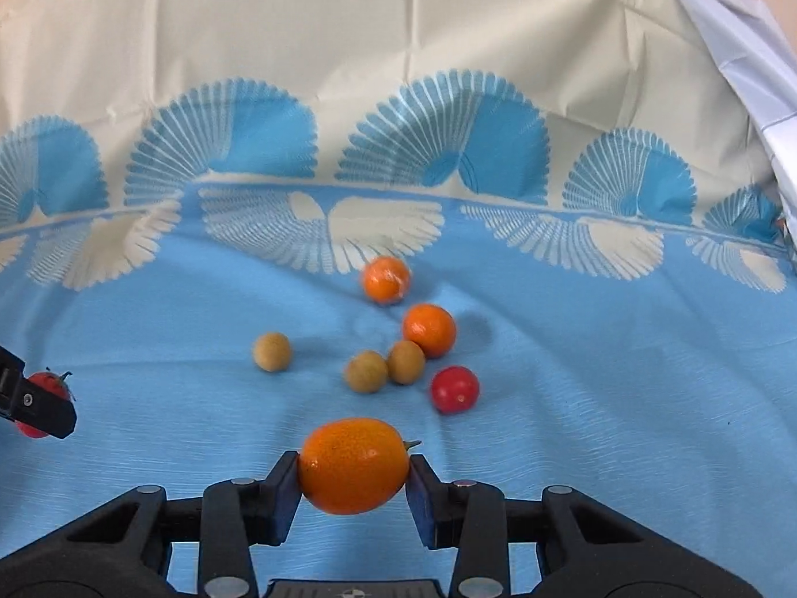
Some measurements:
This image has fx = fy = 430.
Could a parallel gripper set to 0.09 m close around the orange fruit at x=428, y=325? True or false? true
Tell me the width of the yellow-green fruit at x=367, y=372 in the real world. 0.027 m
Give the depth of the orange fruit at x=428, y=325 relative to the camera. 0.279 m
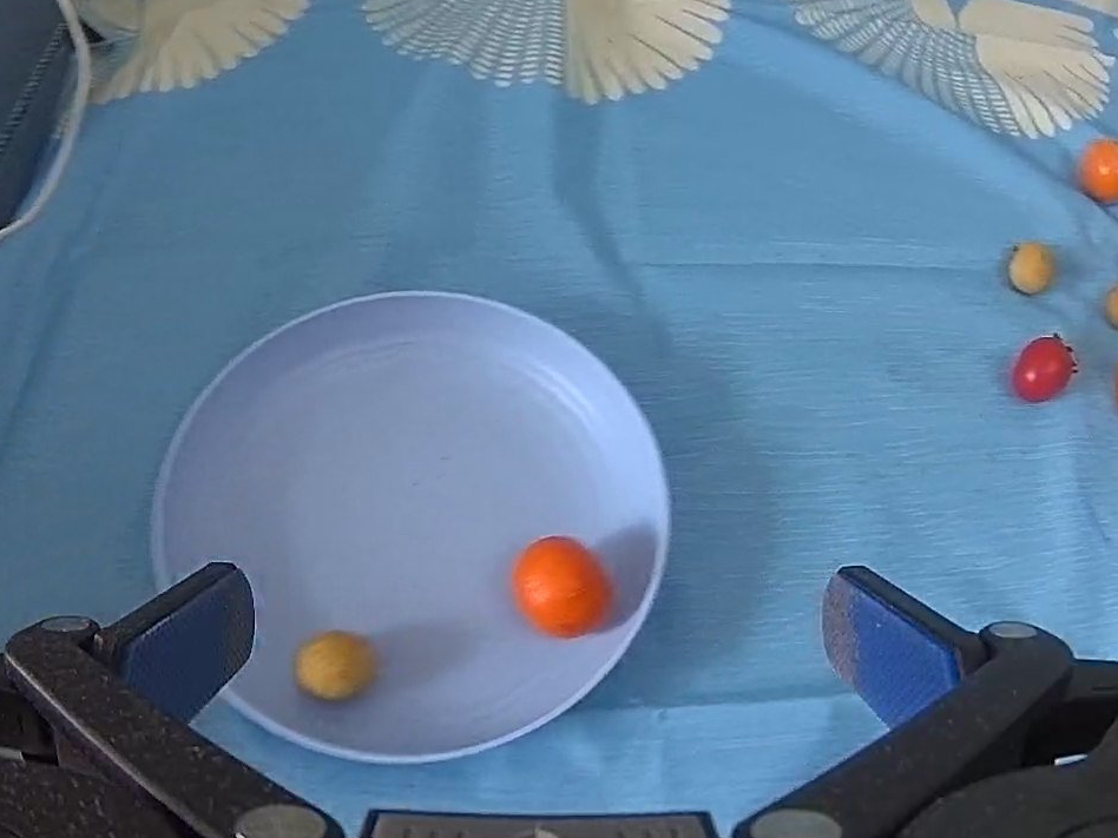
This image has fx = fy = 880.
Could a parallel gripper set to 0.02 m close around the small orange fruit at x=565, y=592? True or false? false
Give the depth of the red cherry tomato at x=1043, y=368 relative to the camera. 0.356 m
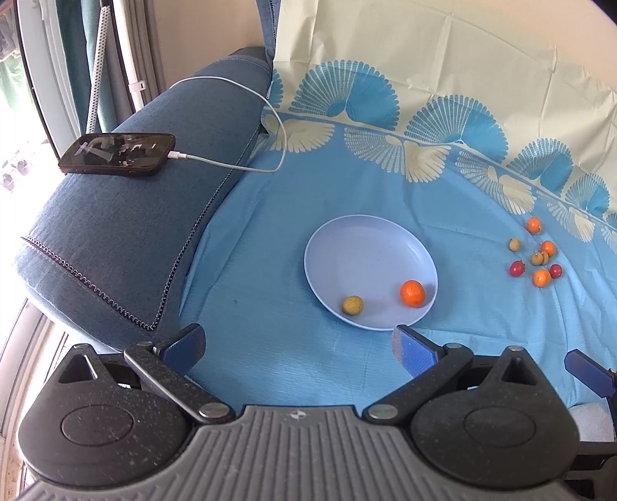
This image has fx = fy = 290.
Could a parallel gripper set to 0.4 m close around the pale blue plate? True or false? true
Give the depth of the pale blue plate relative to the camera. 0.417 m
